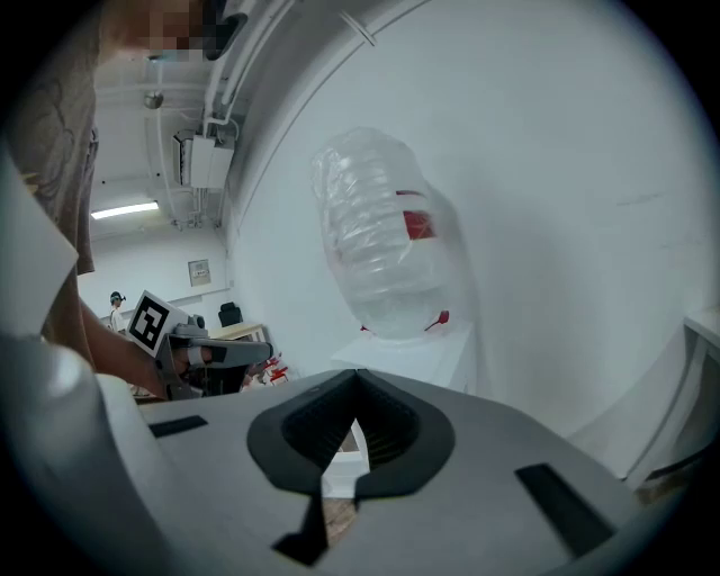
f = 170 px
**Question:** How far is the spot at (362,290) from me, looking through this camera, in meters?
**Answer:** 0.353

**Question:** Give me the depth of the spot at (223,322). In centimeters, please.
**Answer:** 305.5

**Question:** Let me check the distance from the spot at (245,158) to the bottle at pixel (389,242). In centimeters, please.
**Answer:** 257.3

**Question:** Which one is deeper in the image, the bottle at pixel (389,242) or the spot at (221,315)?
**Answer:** spot at (221,315)

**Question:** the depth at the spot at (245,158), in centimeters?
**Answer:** 164.8

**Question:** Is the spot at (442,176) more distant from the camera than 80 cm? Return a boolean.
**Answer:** false

